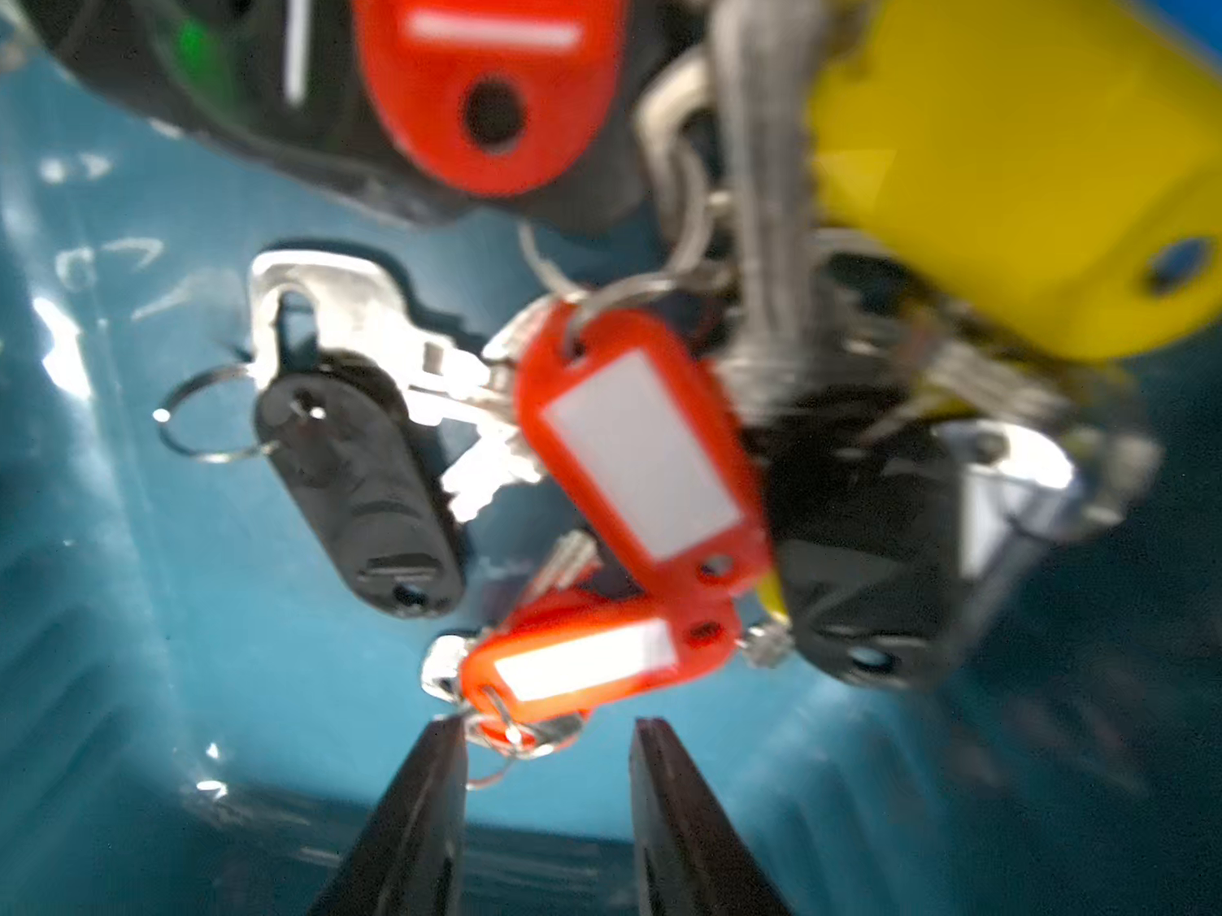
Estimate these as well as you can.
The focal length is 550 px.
[request] If the gripper were lined up over the yellow tag at (1031, 151) but meant to reach the lowest red-tag key at (584, 657), which way should it shift in the image, left or right?
[reply] left
[request] If a grayscale depth render shows close things white and distant things black, which would be whiter, the lowest red-tag key at (584, 657) or the yellow tag at (1031, 151)?
[reply] the yellow tag
[request] If you flipped this picture across its horizontal axis, on which side of the yellow tag at (1031, 151) would the black tag at (363, 489) be: right or left?
[reply] left
[request] Viewing this photo on a small screen that starts at the top and scrolls down, which of the black tag at (363, 489) or the yellow tag at (1031, 151) comes into view last?
[reply] the black tag
[request] If the black tag at (363, 489) and the lowest red-tag key at (584, 657) were swept rightward together in the camera's view, which of the lowest red-tag key at (584, 657) or the black tag at (363, 489) would be at the back, liable to be bumped from behind?
[reply] the black tag
